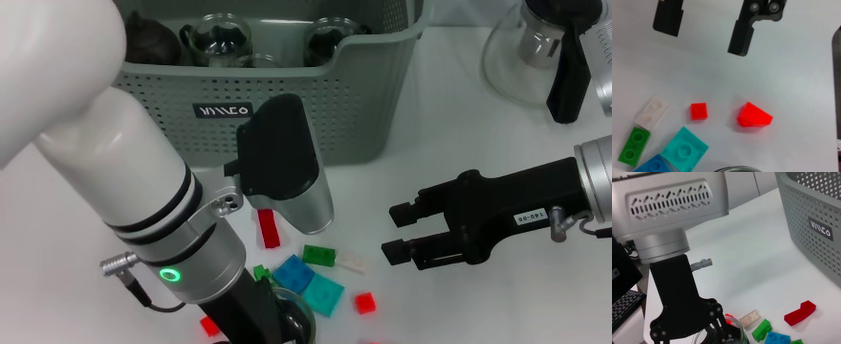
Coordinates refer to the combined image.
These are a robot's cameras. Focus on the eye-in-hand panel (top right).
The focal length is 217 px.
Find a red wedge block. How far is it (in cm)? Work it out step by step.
Pixel: (754, 116)
Edge pixels: (740, 111), (765, 126)
Apparent span = sqrt((765 - 740)**2 + (126 - 111)**2) = 29 px
Physical span ~ 3.1 cm
Distance = focal length * physical span / apparent span = 217 * 3.1 / 29 = 23.2 cm
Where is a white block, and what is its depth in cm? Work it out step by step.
Pixel: (652, 113)
Edge pixels: (641, 127), (662, 100)
Apparent span = sqrt((662 - 641)**2 + (127 - 100)**2) = 34 px
Physical span ~ 3.1 cm
Distance = focal length * physical span / apparent span = 217 * 3.1 / 34 = 19.8 cm
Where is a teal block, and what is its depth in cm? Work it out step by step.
Pixel: (684, 152)
Edge pixels: (671, 140), (698, 162)
Apparent span = sqrt((698 - 671)**2 + (162 - 140)**2) = 35 px
Physical span ~ 3.2 cm
Distance = focal length * physical span / apparent span = 217 * 3.2 / 35 = 19.8 cm
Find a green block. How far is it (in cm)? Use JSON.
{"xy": [634, 148], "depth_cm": 19.7}
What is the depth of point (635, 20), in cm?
24.8
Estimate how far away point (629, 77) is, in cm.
22.2
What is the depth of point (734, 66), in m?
0.259
